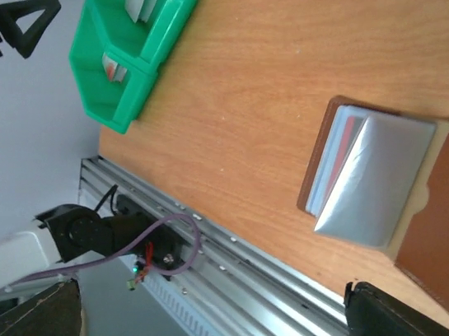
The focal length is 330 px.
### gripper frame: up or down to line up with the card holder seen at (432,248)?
Move down.

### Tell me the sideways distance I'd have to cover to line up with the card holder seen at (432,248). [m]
From here, 0.14 m right.

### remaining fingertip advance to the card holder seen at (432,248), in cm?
9 cm.

